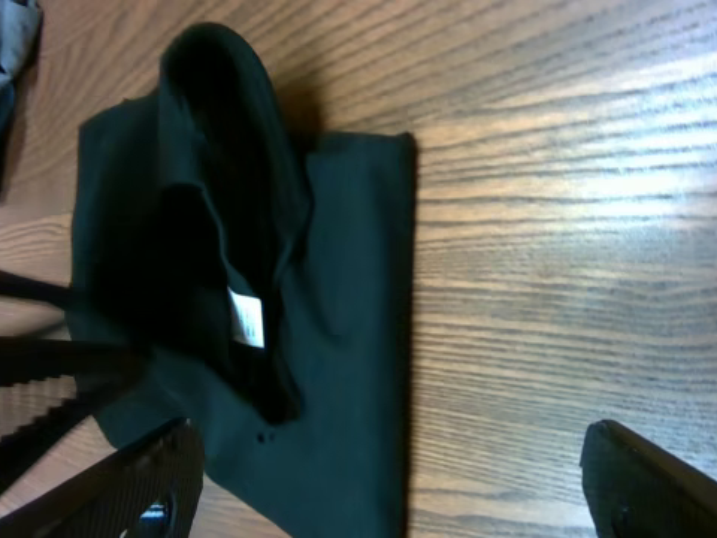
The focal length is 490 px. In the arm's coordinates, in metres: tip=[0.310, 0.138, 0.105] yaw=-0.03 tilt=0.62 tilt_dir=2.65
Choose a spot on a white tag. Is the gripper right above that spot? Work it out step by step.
White tag: at (248, 305)
Going straight down, the gripper lands at: (549, 315)
Offset right in the image ≈ -0.135 m
Offset up in the image ≈ -0.009 m, ignoring height (the point only appears above the landing spot because of the viewpoint)
Image right, in the arm's axes = (cos(yaw), sin(yaw)) = (cos(-0.03), sin(-0.03)) = (1.000, -0.030)
Image up, in the arm's axes = (-sin(yaw), cos(yaw)) = (0.030, 1.000)
Move = offset right × image right + offset up × image up = -0.135 × (1.000, -0.030) + (-0.009) × (0.030, 1.000) = (-0.135, -0.005) m
Target = tip + move = (0.310, 0.138) + (-0.135, -0.005) = (0.175, 0.133) m
Distance to move = √((-0.135)² + (-0.005)²) = 0.135 m
Lined up (within 0.02 m)? 0.135 ≥ 0.02, so no
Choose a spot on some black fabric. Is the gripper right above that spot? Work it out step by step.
Black fabric: at (278, 193)
Going straight down, the gripper lands at: (549, 315)
Offset right in the image ≈ -0.118 m
Offset up in the image ≈ 0.045 m
Image right, in the arm's axes = (cos(yaw), sin(yaw)) = (cos(-0.03), sin(-0.03)) = (1.000, -0.030)
Image up, in the arm's axes = (-sin(yaw), cos(yaw)) = (0.030, 1.000)
Move = offset right × image right + offset up × image up = -0.118 × (1.000, -0.030) + 0.045 × (0.030, 1.000) = (-0.117, 0.049) m
Target = tip + move = (0.310, 0.138) + (-0.117, 0.049) = (0.193, 0.187) m
Distance to move = √((-0.117)² + 0.049²) = 0.127 m
Lined up (within 0.02 m)? 0.127 ≥ 0.02, so no
